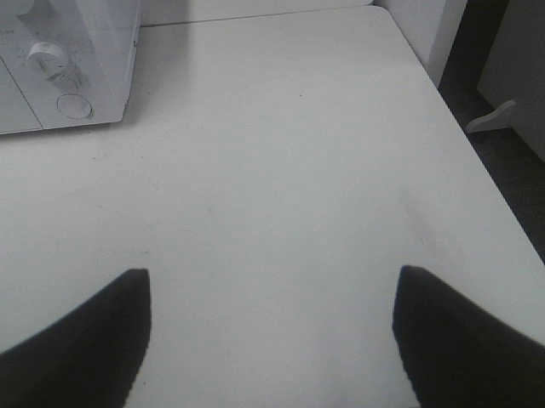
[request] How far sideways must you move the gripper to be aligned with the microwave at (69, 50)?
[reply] Relative to the jaws, the side-to-side position of the microwave at (69, 50) is 198 mm to the left.
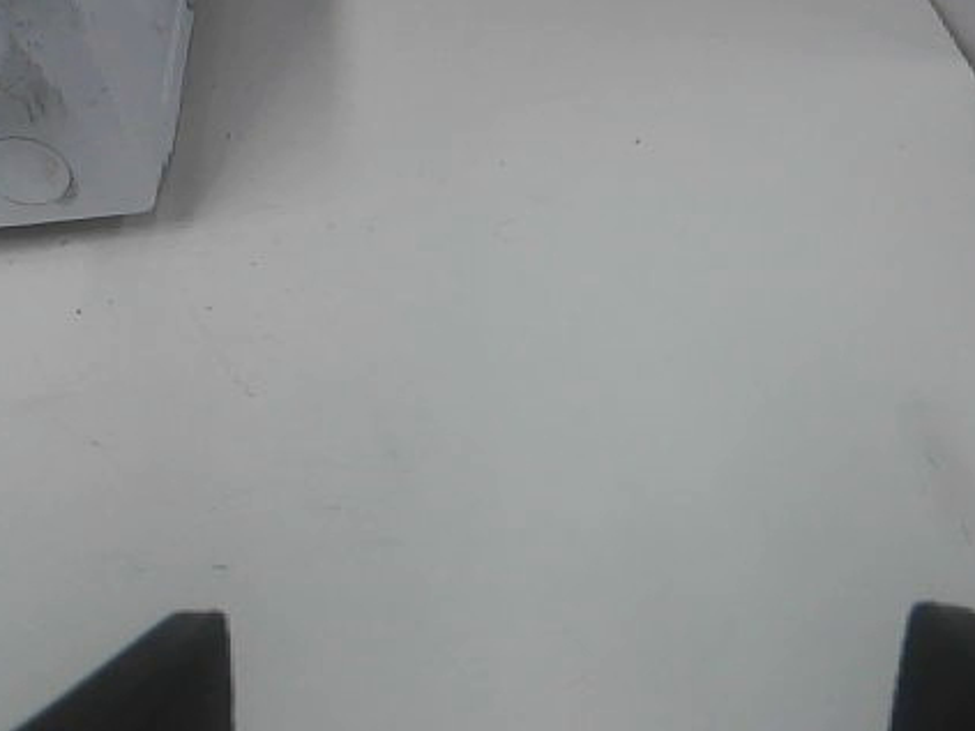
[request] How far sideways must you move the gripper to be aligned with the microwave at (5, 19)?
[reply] Relative to the jaws, the side-to-side position of the microwave at (5, 19) is 200 mm to the left.
